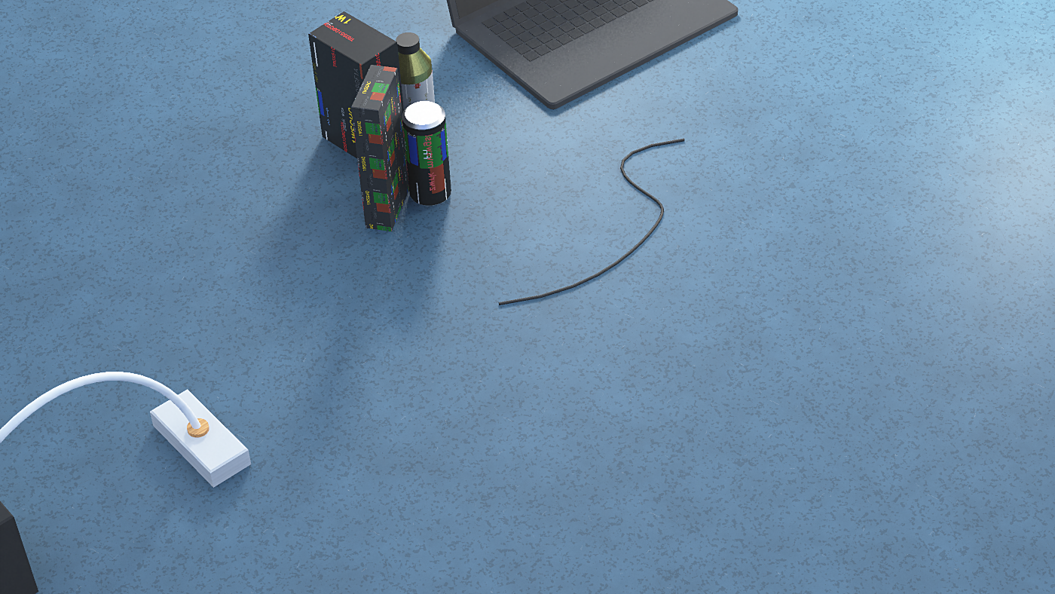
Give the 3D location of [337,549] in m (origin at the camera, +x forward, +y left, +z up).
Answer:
(2.227, 0.205, -0.271)

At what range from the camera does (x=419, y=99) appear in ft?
8.812

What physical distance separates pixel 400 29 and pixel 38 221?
580 mm

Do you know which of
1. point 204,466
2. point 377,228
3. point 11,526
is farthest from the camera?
point 377,228

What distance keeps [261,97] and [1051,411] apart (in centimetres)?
111.9

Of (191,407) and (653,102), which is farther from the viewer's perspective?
(653,102)

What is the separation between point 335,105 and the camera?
264.4 centimetres

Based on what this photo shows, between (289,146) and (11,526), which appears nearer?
(11,526)

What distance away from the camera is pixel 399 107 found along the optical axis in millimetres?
2529

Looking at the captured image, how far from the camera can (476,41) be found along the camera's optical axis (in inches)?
111.34

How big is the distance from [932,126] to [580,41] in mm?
489

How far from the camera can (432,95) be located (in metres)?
2.702

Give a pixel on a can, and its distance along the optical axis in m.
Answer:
[426,153], 2.544 m

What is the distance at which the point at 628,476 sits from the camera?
89.96 inches

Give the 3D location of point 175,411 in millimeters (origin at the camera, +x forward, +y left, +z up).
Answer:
(2339, 398, -129)

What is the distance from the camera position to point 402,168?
8.491 feet

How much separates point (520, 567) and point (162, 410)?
0.457 meters

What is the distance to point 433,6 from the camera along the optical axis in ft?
9.536
